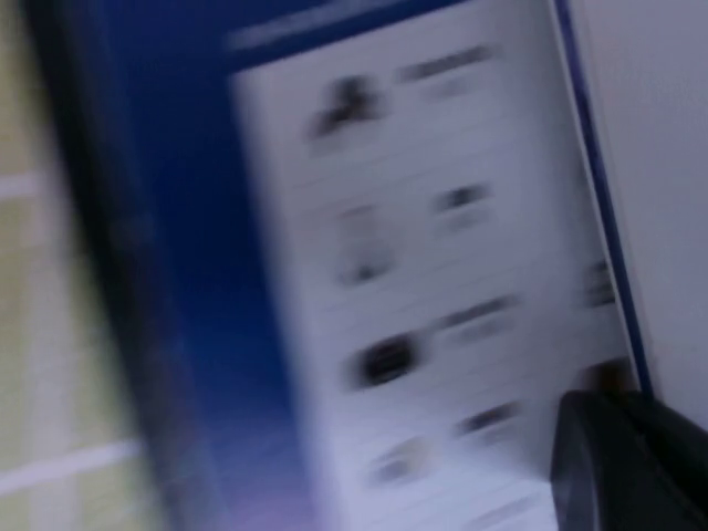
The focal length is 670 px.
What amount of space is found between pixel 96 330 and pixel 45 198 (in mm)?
23

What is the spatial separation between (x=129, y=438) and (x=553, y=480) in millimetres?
74

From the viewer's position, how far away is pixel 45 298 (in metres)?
0.11

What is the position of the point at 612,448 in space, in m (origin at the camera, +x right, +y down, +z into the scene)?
(0.035, 0.023, 0.090)

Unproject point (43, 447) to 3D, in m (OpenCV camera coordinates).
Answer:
(-0.051, 0.029, 0.113)

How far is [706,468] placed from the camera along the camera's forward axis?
0.09m

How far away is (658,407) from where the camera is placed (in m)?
0.10

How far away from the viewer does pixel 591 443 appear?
93 millimetres

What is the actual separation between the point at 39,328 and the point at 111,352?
12 millimetres

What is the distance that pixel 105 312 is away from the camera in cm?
11.2

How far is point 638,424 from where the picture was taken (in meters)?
0.10

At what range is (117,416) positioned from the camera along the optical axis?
0.12 m

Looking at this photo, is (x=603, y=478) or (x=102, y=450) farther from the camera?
(x=102, y=450)

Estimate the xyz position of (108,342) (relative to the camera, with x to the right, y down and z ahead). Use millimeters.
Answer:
(-41, 11, 113)

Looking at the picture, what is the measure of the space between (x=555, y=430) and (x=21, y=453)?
9.1 cm

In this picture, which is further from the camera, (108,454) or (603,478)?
(108,454)

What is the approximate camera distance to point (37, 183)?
0.11 m

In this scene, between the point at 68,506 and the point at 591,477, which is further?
the point at 68,506

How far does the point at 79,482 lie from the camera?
0.12 meters
